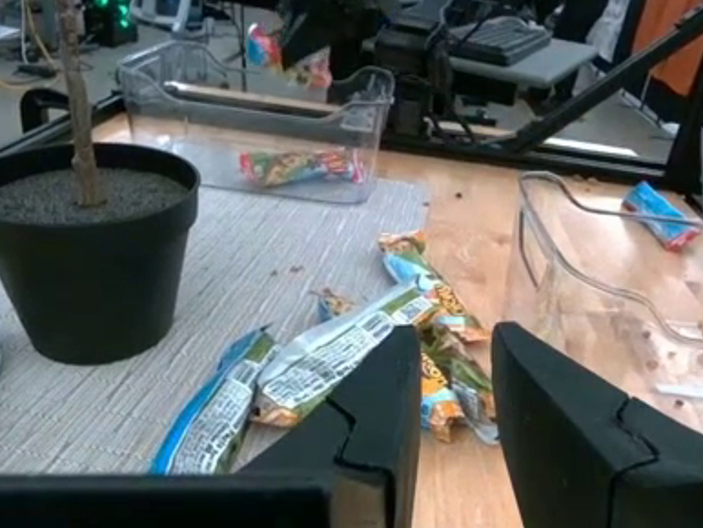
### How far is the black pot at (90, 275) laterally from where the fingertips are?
16.7 cm to the left.

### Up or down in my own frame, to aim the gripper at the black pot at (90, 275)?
Down.

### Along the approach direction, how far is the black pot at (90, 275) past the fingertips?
17.7 cm.

